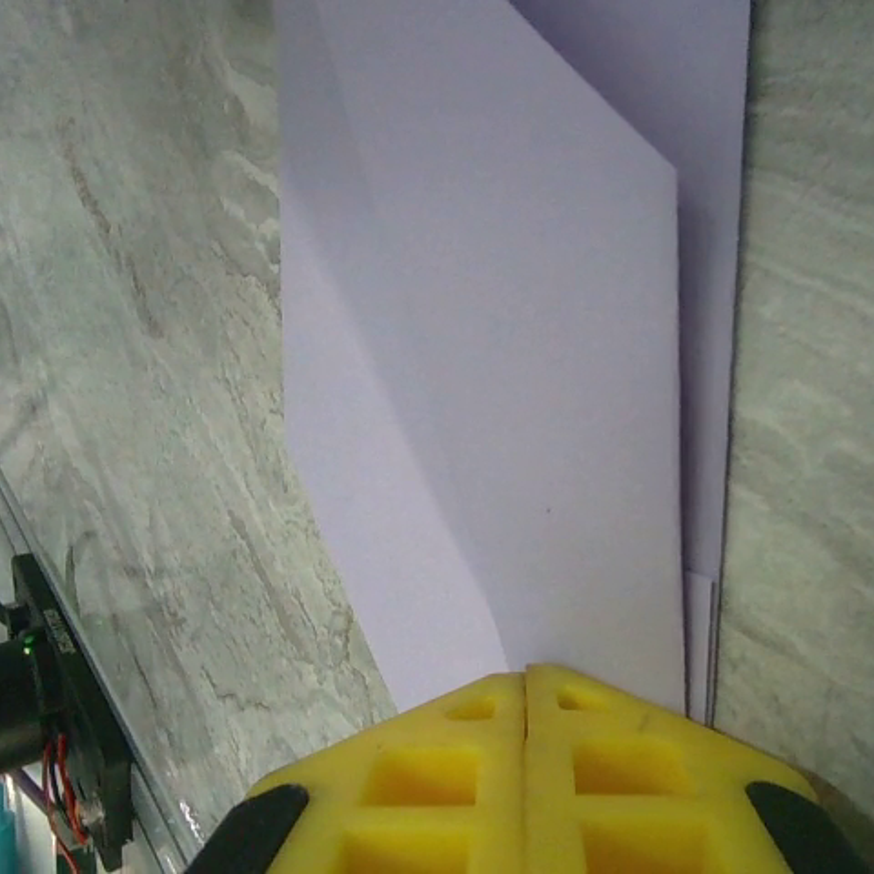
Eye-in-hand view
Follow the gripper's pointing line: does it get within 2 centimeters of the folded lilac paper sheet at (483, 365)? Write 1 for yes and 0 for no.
0
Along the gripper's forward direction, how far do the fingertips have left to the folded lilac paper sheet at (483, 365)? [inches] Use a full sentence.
Along where the gripper points, the separation between its tips and the folded lilac paper sheet at (483, 365) is 0.8 inches.
